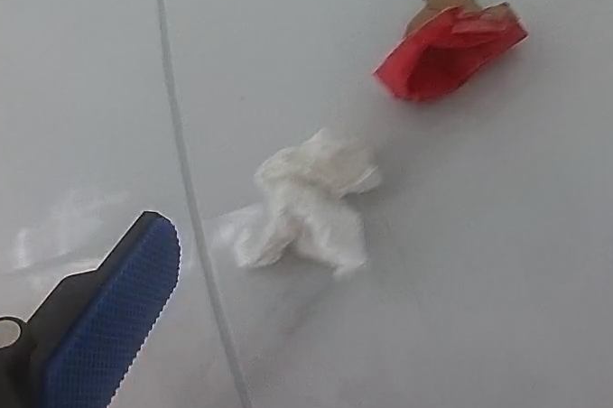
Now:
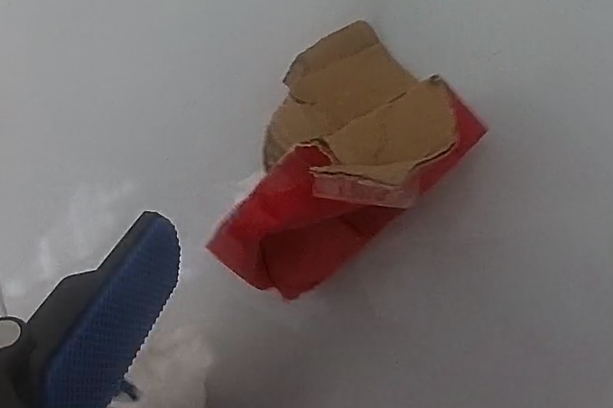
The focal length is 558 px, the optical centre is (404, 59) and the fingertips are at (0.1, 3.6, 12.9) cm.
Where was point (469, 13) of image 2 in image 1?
out of view
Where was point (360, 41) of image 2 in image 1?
out of view
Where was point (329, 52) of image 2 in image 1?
out of view
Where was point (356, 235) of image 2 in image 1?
[453, 80]
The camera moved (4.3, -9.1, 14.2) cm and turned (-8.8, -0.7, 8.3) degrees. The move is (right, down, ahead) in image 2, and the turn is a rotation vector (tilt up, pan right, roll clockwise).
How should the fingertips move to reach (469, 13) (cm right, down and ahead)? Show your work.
In image 1: out of view, so can't triangulate
Depth by eye: about 18.5 cm
Right of the camera = (x - centre x) * depth / focal length = (469 - 404) * 18.5 / 558 = 2.2 cm
Down from the camera = (y - centre y) * depth / focal length = (13 - 59) * 18.5 / 558 = -1.5 cm
Offset = (right, down, depth) - fingertips = (2.2, -1.5, 18.5) - (0.1, 3.6, 12.9) = (2.1, -5.1, 5.6) cm
Would closing now pinch that exact spot? no
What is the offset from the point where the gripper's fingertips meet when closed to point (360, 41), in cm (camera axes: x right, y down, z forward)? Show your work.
In image 1: out of view, so can't triangulate
Depth by eye: about 17.9 cm
Right of the camera = (x - centre x) * depth / focal length = (360 - 404) * 17.9 / 558 = -1.4 cm
Down from the camera = (y - centre y) * depth / focal length = (41 - 59) * 17.9 / 558 = -0.6 cm
Offset = (right, down, depth) - fingertips = (-1.4, -0.6, 17.9) - (0.1, 3.6, 12.9) = (-1.5, -4.2, 5.0) cm
Would closing now pinch that exact spot? no
